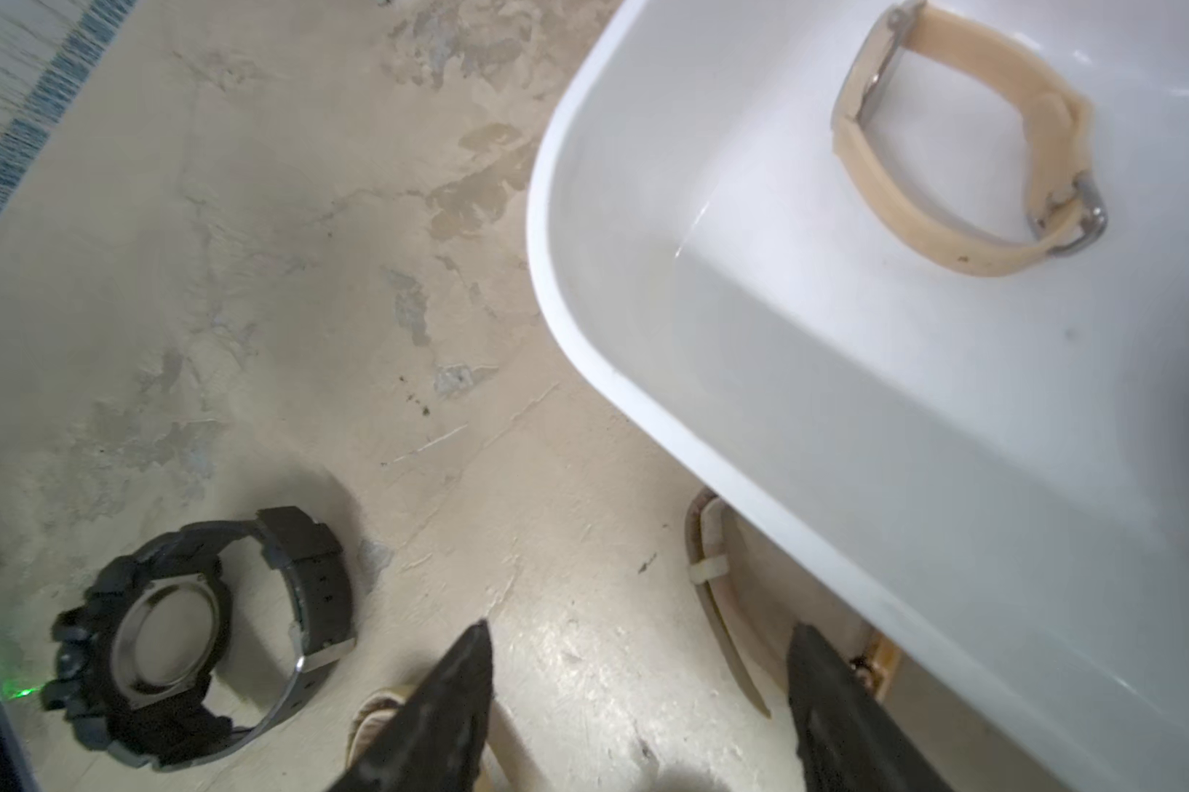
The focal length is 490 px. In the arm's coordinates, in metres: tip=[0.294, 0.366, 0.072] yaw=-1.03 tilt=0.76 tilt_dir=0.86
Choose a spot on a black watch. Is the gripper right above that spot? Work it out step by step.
Black watch: pixel (142, 649)
Where the gripper would land: (698, 610)
Error right in the image ≈ -0.188 m
Error up in the image ≈ -0.018 m
Image right, in the arm's axes = (cos(yaw), sin(yaw)) = (cos(-1.03), sin(-1.03)) = (0.515, -0.857)
Image up, in the arm's axes = (-sin(yaw), cos(yaw)) = (0.857, 0.515)
Move = error right * image right + error up * image up = -0.188 * (0.515, -0.857) + (-0.018) * (0.857, 0.515) = (-0.112, 0.152) m
Goal = tip + move = (0.294, 0.366) + (-0.112, 0.152) = (0.182, 0.518) m
Length of the move = sqrt((-0.112)^2 + 0.152^2) = 0.189 m
Lined up (within 0.02 m)? 0.189 >= 0.02, so no
